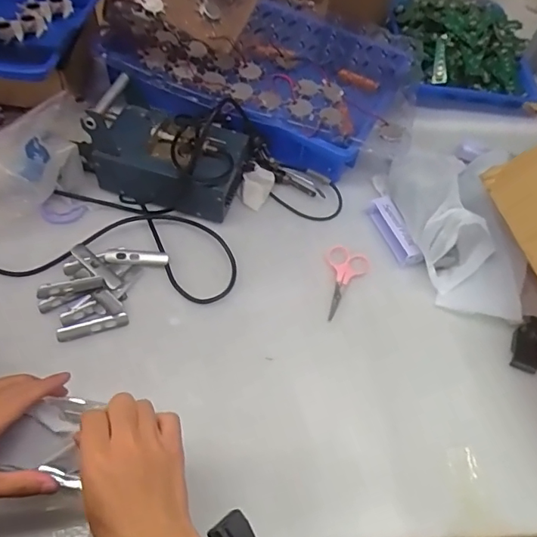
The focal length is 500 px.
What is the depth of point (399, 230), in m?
0.661
